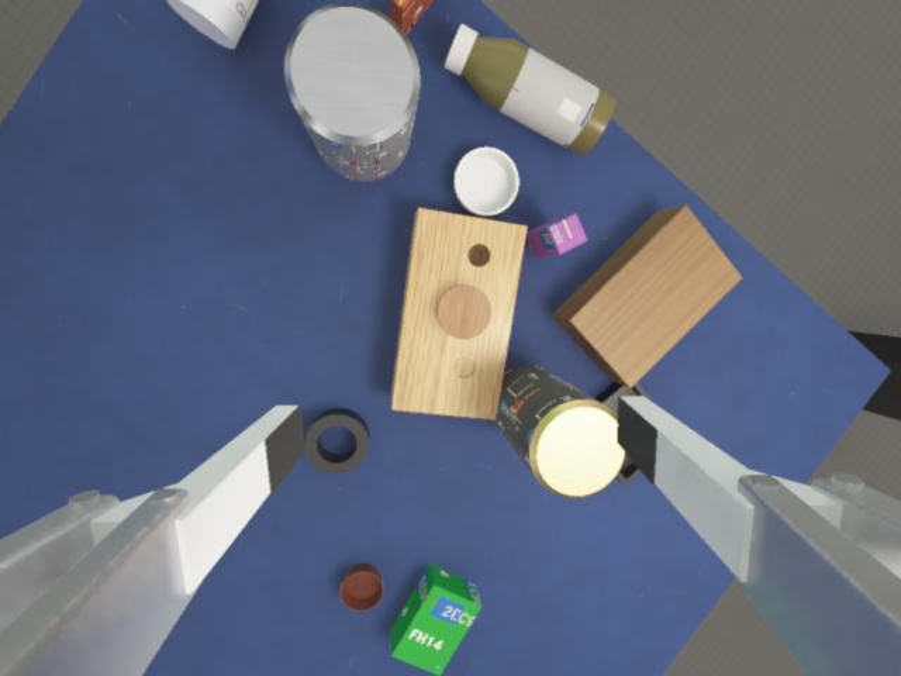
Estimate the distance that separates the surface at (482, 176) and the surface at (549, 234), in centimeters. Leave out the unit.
8
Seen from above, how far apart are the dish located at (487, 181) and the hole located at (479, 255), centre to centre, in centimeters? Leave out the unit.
6
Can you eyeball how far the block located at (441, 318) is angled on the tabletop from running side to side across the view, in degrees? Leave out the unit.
82
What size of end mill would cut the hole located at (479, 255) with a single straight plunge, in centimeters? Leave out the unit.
2
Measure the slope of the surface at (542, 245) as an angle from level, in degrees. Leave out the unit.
90
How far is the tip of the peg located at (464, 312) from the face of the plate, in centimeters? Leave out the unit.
1
